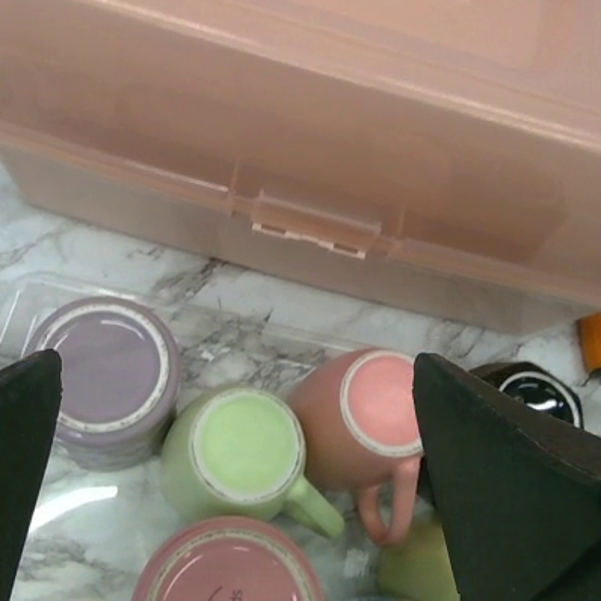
[request] In a photo editor, should I drag the light green mug near (233, 456) right or left to bring it horizontally closer to the mauve mug near (115, 348)?
[reply] left
[request] If this image were a map with north pointing up, which of the mauve mug near (115, 348) or the light green mug near (233, 456) would lie further north?
[reply] the mauve mug
[request] If the light green mug near (233, 456) were spun around to face directly toward the mauve mug near (115, 348), which side of the picture would it be facing, left or right?
[reply] left
[request] Which sideways direction, left or right, would not bring the gripper nearer to the pink mug near (354, 408) as the camera sees it?
[reply] left
